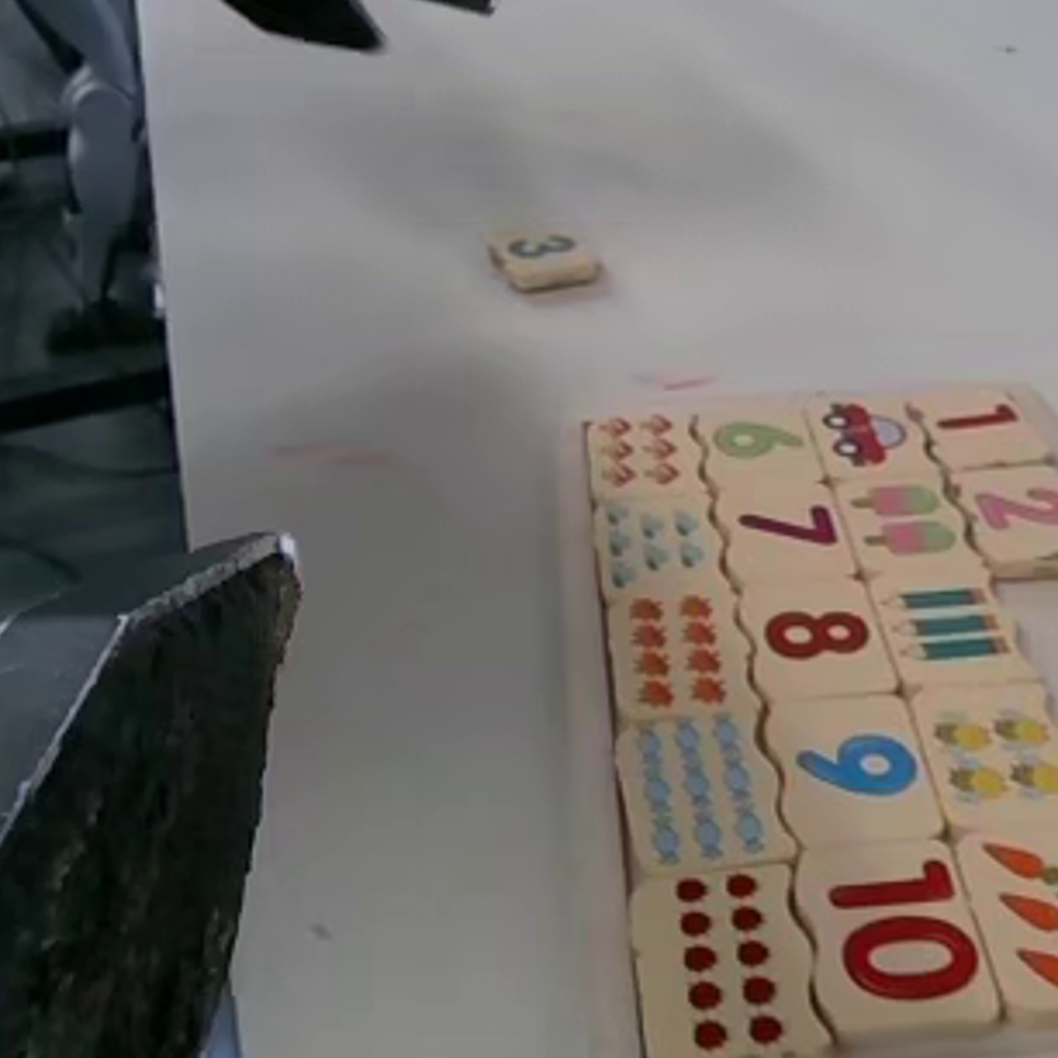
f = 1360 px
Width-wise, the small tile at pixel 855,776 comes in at 25 mm.
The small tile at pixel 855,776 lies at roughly 245 mm from the camera.
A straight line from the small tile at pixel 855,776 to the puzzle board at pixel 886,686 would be 26 mm long.
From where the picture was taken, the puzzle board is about 265 mm away.
